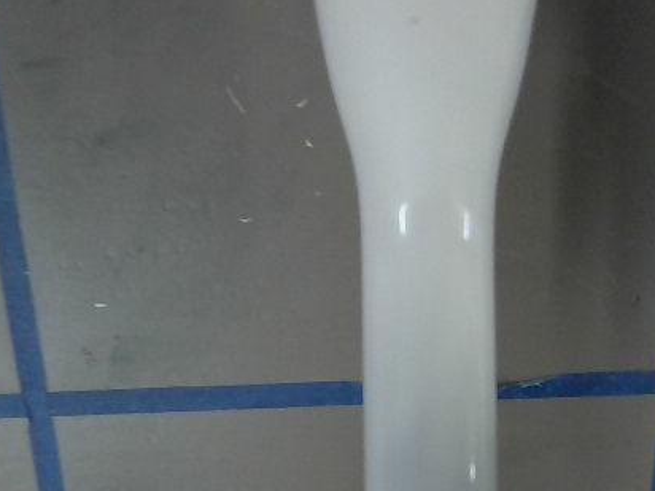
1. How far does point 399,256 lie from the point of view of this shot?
In this image, the depth of point 399,256 is roughly 11.9 cm.
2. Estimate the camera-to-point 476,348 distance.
Point 476,348 sits 11.8 cm from the camera.
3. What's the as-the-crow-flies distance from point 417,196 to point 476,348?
Going straight from point 417,196 to point 476,348 covers 2.7 cm.
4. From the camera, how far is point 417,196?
In camera coordinates, point 417,196 has a depth of 11.8 cm.
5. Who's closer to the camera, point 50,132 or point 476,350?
Looking at point 50,132 and point 476,350, what sits nearer the lens is point 476,350.
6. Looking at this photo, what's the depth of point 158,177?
Point 158,177 has a depth from the camera of 25.3 cm.
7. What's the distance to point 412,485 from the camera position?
Point 412,485 has a depth from the camera of 11.6 cm.
